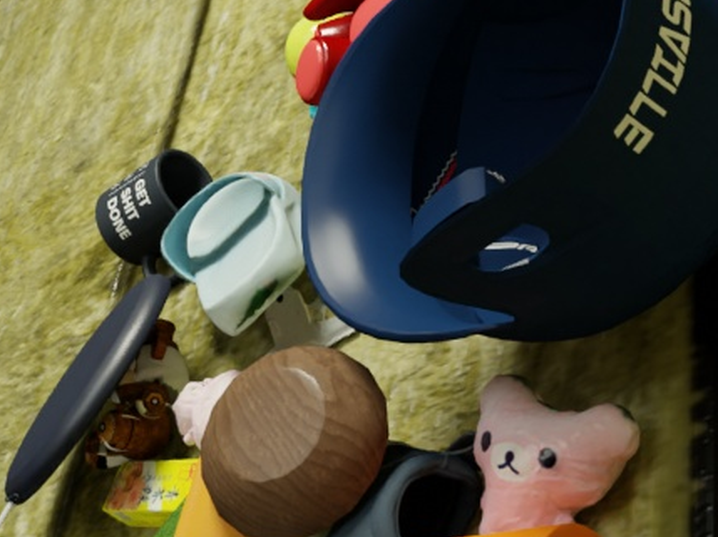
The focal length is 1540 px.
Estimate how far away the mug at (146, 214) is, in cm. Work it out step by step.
Edges: (181, 150), (113, 253)
True span across the line of sight ≈ 10.2 cm
Apparent span = √((181 − 113)² + (253 − 150)²) = 123 px
Distance = focal length × true span ÷ apparent span = 1540 × 10.2 ÷ 123 = 127.7 cm
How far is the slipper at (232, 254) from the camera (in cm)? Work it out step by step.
Edges: (197, 295), (299, 194)
True span across the line of sight ≈ 10.5 cm
Apparent span = √((299 − 197)² + (295 − 194)²) = 144 px
Distance = focal length × true span ÷ apparent span = 1540 × 10.5 ÷ 144 = 112.3 cm
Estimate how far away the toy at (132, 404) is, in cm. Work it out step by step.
Edges: (174, 325), (96, 468)
True span across the line of sight ≈ 12.1 cm
Apparent span = √((174 − 96)² + (468 − 325)²) = 163 px
Distance = focal length × true span ÷ apparent span = 1540 × 12.1 ÷ 163 = 114.3 cm
